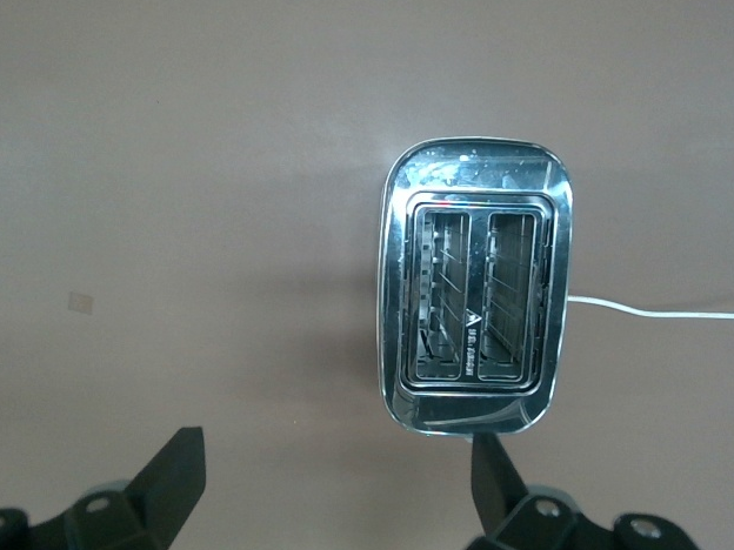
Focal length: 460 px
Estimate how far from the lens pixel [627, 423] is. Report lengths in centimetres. Approx. 57.4 cm.
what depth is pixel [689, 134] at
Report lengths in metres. Approx. 0.521 m.
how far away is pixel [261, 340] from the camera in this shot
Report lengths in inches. Approx. 22.2 in.
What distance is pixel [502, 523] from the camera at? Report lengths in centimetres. Approx. 10.7 cm.
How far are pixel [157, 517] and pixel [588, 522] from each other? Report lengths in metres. Approx. 0.108 m.
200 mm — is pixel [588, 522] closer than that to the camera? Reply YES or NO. YES.
